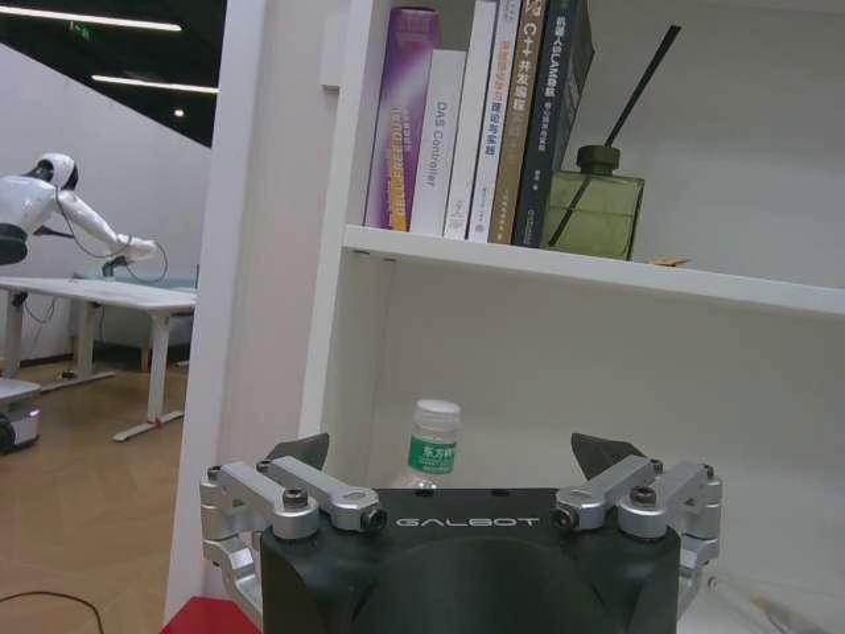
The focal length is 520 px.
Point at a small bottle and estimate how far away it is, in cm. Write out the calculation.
Position in the image: (432, 448)
Opposite edges: (410, 441), (454, 455)
Apparent size = sqrt((454 - 410)^2 + (455 - 441)^2) = 46 px
Physical size: about 4.0 cm
Depth = focal length * physical size / apparent size = 520 * 4.0 / 46 = 45.2 cm
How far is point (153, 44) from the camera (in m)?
5.454
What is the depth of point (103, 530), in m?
1.855
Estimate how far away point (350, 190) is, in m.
0.422
